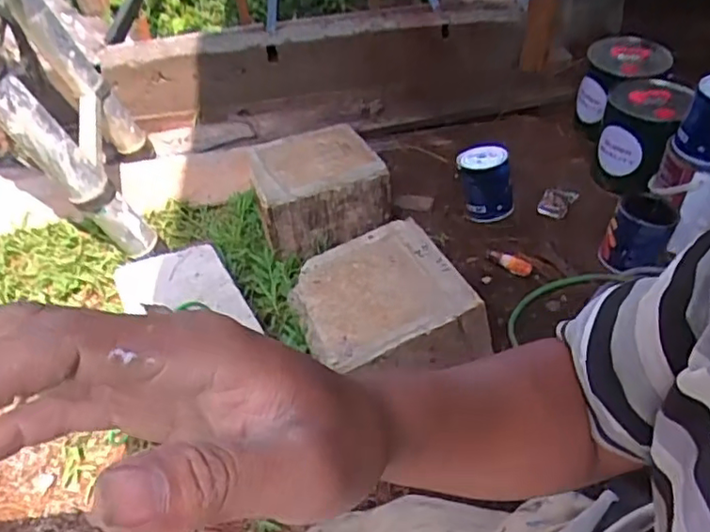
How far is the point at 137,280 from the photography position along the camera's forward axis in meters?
1.20

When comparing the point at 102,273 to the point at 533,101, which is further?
the point at 533,101

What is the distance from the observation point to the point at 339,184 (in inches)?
47.65

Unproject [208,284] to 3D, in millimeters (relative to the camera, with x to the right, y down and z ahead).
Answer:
(-268, 33, 1122)

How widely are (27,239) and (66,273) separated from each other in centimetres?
20.9

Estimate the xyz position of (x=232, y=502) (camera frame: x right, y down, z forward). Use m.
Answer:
(-0.033, 0.065, 0.168)

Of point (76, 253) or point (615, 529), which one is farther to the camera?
point (76, 253)

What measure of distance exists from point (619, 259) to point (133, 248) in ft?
3.21

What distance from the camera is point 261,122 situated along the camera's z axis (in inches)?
66.69

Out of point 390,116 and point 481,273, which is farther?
point 390,116

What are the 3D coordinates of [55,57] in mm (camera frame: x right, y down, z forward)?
(-684, -477, 1402)

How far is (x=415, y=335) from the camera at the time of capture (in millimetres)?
910

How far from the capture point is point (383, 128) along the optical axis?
1.61 meters

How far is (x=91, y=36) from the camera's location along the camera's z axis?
2124mm

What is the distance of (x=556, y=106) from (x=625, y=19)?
0.47 m

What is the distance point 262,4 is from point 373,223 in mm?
1784

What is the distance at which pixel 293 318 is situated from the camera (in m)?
1.07

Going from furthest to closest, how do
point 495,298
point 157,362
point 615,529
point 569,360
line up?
point 495,298 → point 615,529 → point 569,360 → point 157,362

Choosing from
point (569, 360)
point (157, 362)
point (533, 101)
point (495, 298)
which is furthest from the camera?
point (533, 101)

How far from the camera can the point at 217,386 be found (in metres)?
0.19

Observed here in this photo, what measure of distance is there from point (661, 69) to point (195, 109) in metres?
1.27

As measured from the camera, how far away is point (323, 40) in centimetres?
175.2

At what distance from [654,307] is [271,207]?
3.066ft
